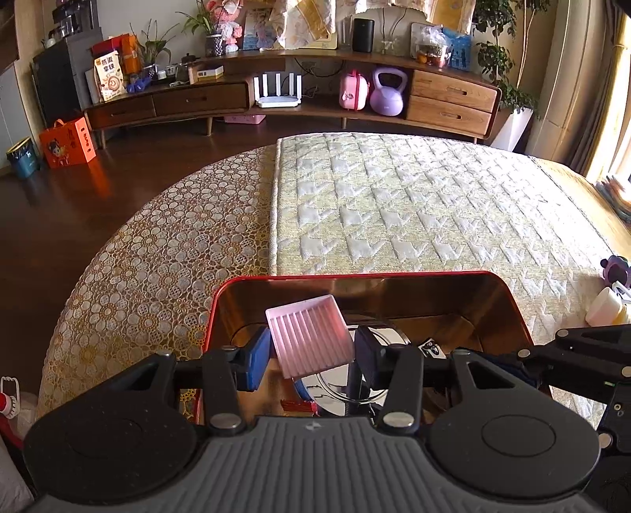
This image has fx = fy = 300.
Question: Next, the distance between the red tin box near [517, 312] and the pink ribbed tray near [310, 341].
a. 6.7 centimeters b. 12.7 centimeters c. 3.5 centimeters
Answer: b.

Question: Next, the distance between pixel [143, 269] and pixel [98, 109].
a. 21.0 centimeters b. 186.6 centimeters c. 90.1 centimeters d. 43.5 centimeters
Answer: b.

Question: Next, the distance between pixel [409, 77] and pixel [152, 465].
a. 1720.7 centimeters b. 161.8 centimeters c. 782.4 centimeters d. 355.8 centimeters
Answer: b.

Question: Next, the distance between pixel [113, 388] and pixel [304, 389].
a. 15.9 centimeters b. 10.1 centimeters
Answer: b.

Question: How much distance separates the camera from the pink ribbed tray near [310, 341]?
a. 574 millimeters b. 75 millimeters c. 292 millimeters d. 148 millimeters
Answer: d.

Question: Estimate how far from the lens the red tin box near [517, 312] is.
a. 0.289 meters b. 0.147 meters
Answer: b.

